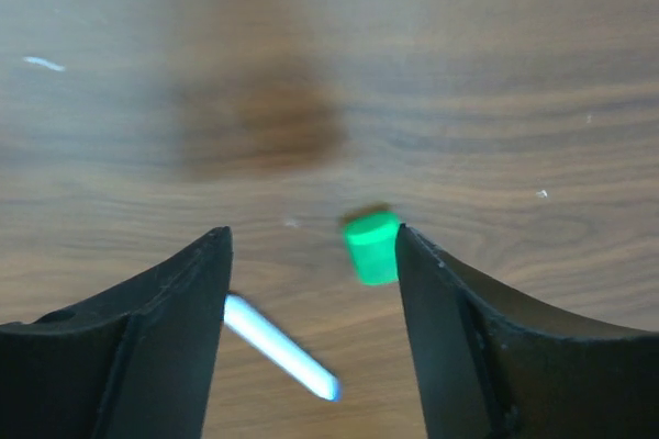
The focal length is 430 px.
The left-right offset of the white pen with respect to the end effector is 17 mm left.
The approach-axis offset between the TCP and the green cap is 25 mm.
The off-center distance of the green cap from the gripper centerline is 27 mm right.
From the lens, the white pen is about 232 mm away.
